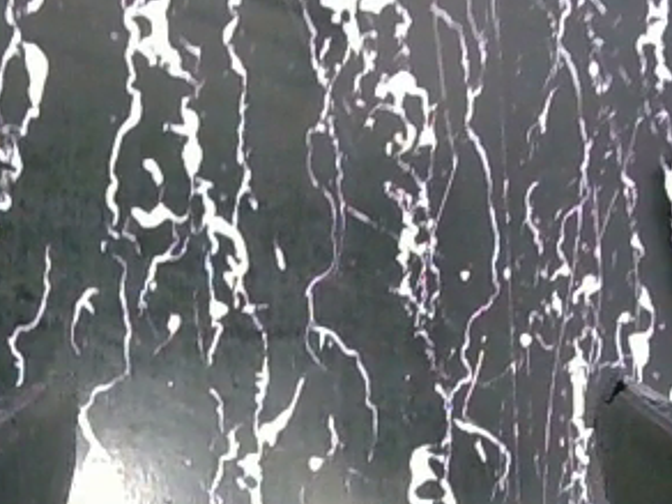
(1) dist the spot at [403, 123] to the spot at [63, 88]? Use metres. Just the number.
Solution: 0.170
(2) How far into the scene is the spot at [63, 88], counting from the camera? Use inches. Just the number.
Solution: 15.4
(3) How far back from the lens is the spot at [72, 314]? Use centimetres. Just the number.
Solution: 37.3
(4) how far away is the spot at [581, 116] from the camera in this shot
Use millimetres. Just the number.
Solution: 521
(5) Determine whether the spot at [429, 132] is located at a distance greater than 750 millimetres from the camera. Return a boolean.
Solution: false
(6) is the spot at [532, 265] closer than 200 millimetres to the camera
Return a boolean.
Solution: false
